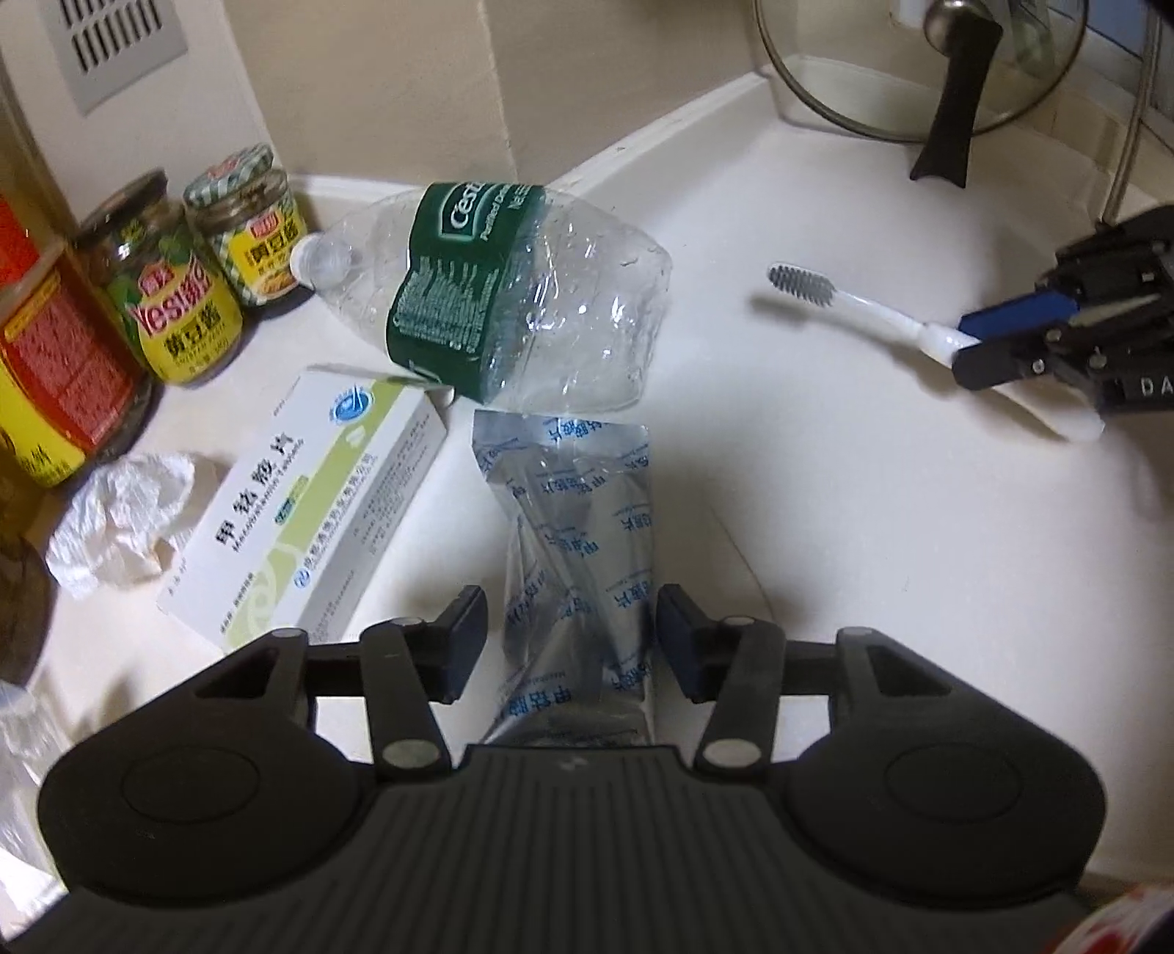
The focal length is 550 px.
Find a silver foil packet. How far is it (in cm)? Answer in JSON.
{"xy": [579, 543], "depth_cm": 14.6}
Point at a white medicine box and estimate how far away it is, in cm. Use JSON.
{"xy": [308, 514], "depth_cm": 17.4}
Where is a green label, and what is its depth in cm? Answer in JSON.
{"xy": [460, 263], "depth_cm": 20.9}
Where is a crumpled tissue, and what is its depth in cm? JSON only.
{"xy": [118, 514], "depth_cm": 16.9}
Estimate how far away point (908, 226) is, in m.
0.290
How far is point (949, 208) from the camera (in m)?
0.307
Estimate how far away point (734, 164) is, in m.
0.344
